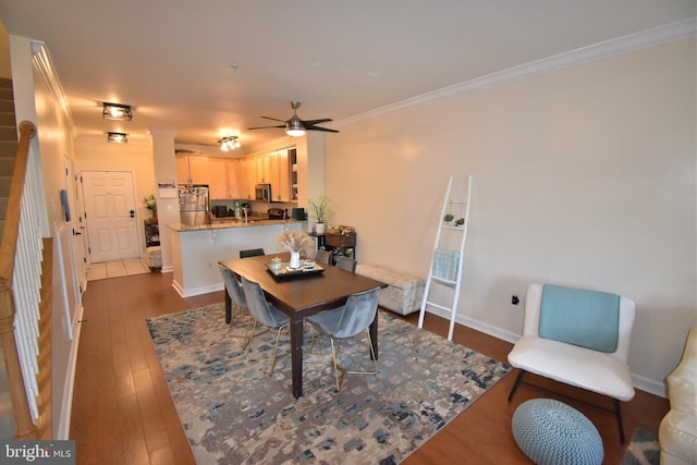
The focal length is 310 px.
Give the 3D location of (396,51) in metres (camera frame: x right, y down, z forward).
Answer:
(0.39, -1.46, 2.47)

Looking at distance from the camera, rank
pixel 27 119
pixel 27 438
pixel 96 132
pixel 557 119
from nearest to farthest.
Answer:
pixel 27 438 < pixel 27 119 < pixel 557 119 < pixel 96 132

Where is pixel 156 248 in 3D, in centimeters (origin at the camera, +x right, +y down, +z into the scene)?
(-368, 31, 586)

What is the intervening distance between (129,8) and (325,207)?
12.5ft

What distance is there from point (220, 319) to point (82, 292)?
2.56 meters

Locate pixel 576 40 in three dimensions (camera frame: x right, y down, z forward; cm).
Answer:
(171, -144, 229)

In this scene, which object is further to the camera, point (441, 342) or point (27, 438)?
point (441, 342)

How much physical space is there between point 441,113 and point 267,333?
3.16 m

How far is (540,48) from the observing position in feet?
7.94

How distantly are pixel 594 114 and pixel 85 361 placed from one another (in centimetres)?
489

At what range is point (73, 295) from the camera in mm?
3383

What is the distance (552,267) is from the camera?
9.20ft

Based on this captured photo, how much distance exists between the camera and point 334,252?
16.2ft

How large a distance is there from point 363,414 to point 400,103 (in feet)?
11.3

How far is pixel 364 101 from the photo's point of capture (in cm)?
387

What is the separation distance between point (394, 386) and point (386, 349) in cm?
58

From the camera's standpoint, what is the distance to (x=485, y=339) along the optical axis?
3240 millimetres

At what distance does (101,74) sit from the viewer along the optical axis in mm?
2910

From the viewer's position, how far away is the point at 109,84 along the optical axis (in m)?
3.16

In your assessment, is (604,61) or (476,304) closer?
(604,61)

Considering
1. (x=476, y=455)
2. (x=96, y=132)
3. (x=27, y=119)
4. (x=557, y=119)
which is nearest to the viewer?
(x=476, y=455)

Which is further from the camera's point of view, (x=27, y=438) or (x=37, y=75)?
(x=37, y=75)

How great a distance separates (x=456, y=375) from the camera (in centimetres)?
261
